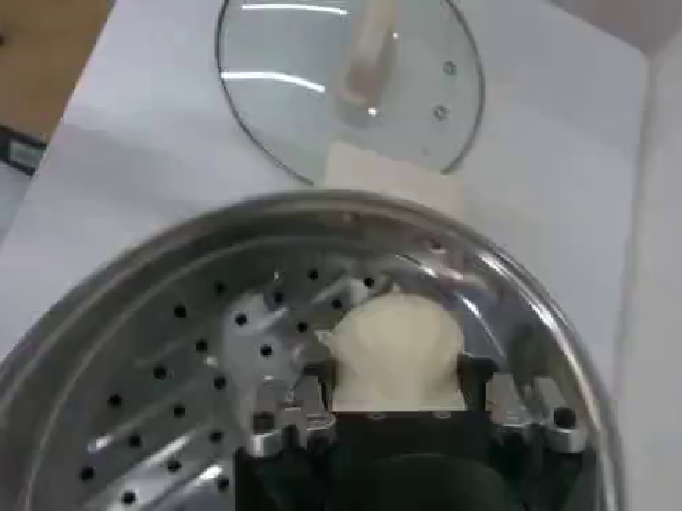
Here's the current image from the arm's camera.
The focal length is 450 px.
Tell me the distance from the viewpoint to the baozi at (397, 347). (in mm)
185 millimeters

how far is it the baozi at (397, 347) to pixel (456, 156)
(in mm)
348 millimeters

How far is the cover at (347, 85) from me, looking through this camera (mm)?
436 millimeters

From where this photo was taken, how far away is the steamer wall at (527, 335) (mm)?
241 millimeters

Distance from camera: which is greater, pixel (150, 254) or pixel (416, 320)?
pixel (150, 254)

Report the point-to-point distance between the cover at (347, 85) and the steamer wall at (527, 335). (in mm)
299 millimeters

